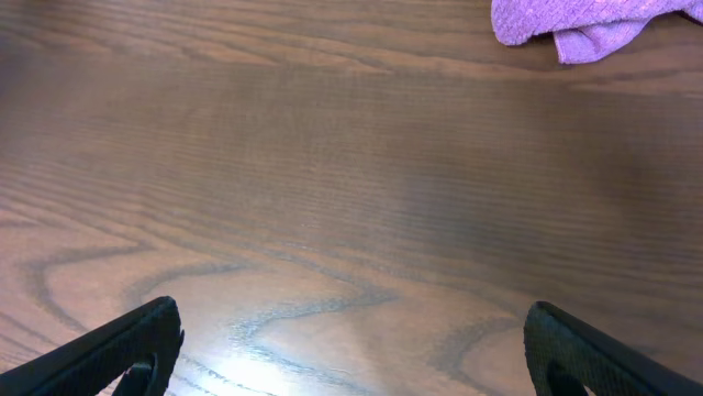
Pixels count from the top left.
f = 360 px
Question: What depth does the camera see the surface at x=634, y=99 at?
Options: 26.3 cm | 49.9 cm
Answer: 26.3 cm

Question: Camera-to-surface at x=166, y=47 range?
Options: 34.8 cm | 71.1 cm
Answer: 34.8 cm

Question: Is the surface at x=75, y=304 farther from the camera than the surface at x=180, y=91, or is it the other way around?
Options: the surface at x=75, y=304 | the surface at x=180, y=91
Answer: the surface at x=180, y=91

Question: What's the range from the camera to the surface at x=447, y=33?
Options: 129.5 cm | 30.6 cm | 62.9 cm
Answer: 30.6 cm

Question: Need depth of the surface at x=241, y=138 from the camera.
Options: 30.2 cm | 15.1 cm | 7.5 cm | 3.7 cm
Answer: 30.2 cm

Question: Could you estimate how far the surface at x=314, y=40 is from the camera?
Options: 64.2 cm | 16.4 cm | 127.2 cm | 32.4 cm
Answer: 32.4 cm

